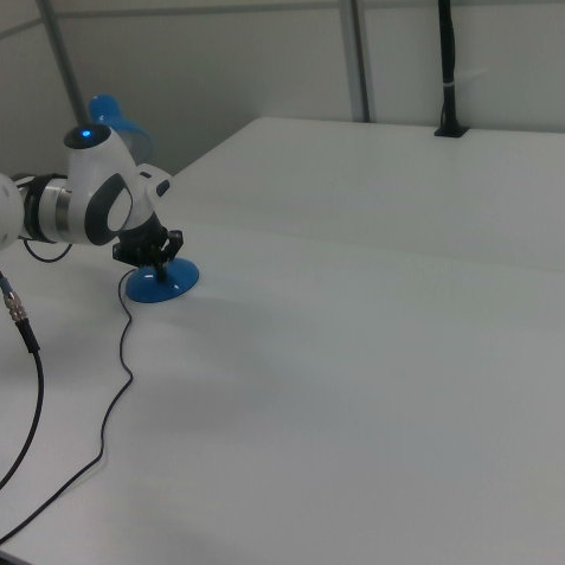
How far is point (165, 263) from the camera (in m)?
1.339
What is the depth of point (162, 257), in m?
1.322
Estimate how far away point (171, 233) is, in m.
1.288
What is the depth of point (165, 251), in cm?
132.6
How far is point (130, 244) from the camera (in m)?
1.236
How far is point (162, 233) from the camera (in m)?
1.269
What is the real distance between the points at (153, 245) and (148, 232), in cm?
5.1
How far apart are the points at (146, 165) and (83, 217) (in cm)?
22.9
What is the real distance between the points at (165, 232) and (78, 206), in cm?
25.1
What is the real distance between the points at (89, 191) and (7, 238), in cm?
21.6
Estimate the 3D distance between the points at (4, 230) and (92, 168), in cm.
24.6
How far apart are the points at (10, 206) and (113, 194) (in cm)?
23.7
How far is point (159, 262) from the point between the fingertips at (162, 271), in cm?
4.7
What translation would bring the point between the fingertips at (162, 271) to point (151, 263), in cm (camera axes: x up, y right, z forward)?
1.5, -1.0, -4.6
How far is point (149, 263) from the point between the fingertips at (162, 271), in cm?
5.0
